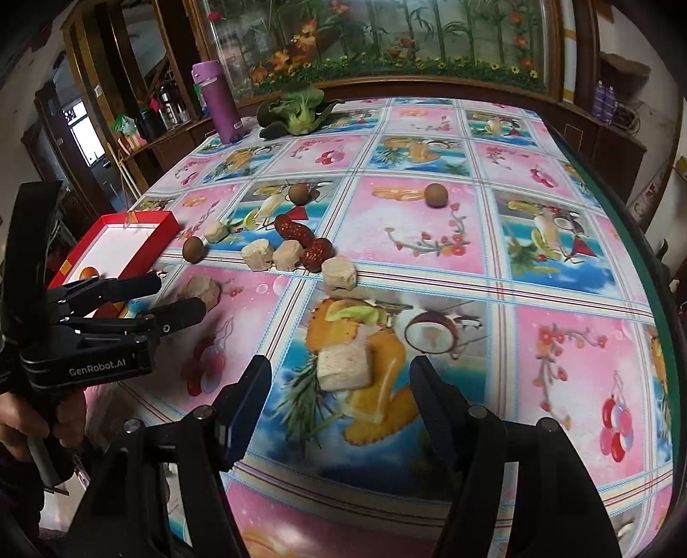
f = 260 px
Note to self: check how much farther the point at (363, 154) is from the camera than the point at (401, 220). No need to be exact.
0.09 meters
Can you estimate how far the point at (363, 154) is from the point at (293, 489)? No need to be exact.
0.35 meters
The point at (506, 94) is how far from the camera? No need to be exact.
0.74 meters
